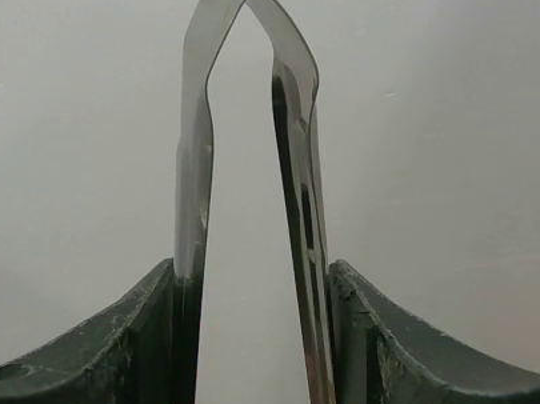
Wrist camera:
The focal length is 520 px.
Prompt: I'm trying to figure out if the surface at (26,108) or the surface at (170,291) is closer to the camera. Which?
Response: the surface at (170,291)

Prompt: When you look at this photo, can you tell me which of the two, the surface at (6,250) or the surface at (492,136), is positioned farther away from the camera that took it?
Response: the surface at (6,250)

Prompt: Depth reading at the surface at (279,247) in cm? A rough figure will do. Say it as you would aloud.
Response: forty-four centimetres

